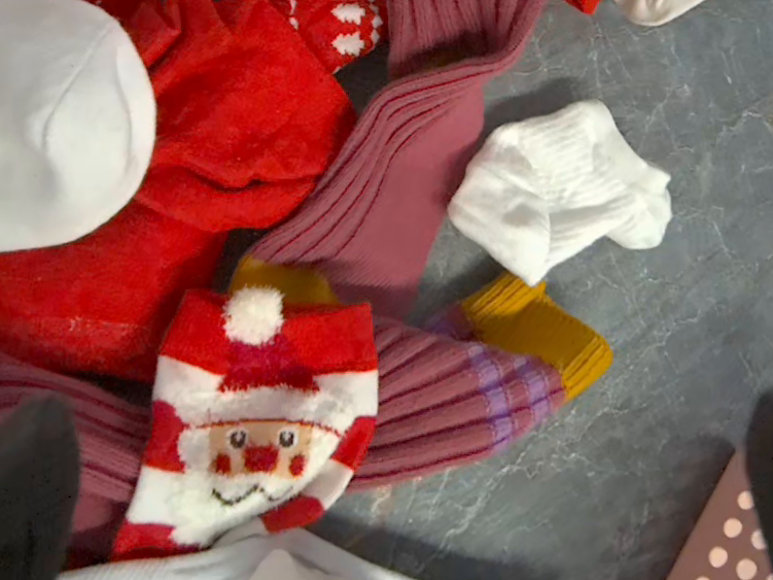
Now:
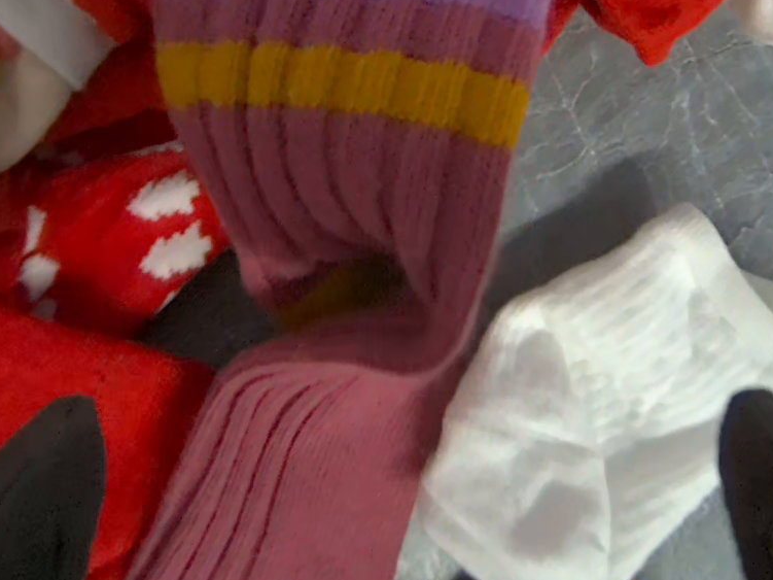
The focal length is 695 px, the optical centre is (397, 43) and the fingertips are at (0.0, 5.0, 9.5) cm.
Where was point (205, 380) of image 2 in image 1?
[362, 102]
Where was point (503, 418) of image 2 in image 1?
[499, 170]
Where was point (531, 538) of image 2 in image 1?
[513, 219]
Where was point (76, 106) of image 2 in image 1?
out of view
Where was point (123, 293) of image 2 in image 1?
[325, 52]
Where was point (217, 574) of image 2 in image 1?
[357, 201]
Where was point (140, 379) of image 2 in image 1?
[333, 92]
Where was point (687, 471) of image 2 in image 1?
[589, 221]
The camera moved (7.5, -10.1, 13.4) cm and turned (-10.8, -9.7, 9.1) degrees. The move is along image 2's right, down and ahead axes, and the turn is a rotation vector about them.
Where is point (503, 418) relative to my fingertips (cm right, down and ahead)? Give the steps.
Same point in image 1: (499, 170)
Lens distortion: small
Corrected for the turn = (499, 170) rotated by (10.8, 9.7, -9.1) degrees = (630, 13)
Parallax in y = 13 - 418 = -405 px
Pixels from centre = 13 - 43 = -30 px
Depth = (focal length × move down - pixels from centre × move ahead) / parallax = (695 × (-10.1) - (-30) × 13.4) / (-405) = (-7019.5 - (-402)) / (-405) = -6617.5 / (-405) = 16.3 cm
Right of the camera ≈ 2.5 cm
Down from the camera ≈ 8.2 cm
From the fingertips = (right, down, depth) - fingertips = (2.5, 8.2, 16.3) - (0.0, 5.0, 9.5) = (2.5, 3.2, 6.8) cm
If I closed now, would that point be between the fingertips? no
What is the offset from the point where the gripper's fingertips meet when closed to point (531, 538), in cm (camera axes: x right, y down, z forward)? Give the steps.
Same point in image 1: (513, 219)
Lens distortion: small
Corrected for the turn = (513, 219) rotated by (10.8, 9.7, -9.1) degrees = (651, 59)
Parallax in y = 59 - 538 = -479 px
Pixels from centre = 59 - 43 = 16 px
Depth = (focal length × move down - pixels from centre × move ahead) / parallax = (695 × (-10.1) - 16 × 13.4) / (-479) = (-7019.5 - 214.4) / (-479) = -7233.9 / (-479) = 15.1 cm
Right of the camera ≈ 2.9 cm
Down from the camera ≈ 10.1 cm
From the fingertips = (right, down, depth) - fingertips = (2.9, 10.1, 15.1) - (0.0, 5.0, 9.5) = (2.9, 5.1, 5.6) cm
If I closed now, would that point be between the fingertips? no
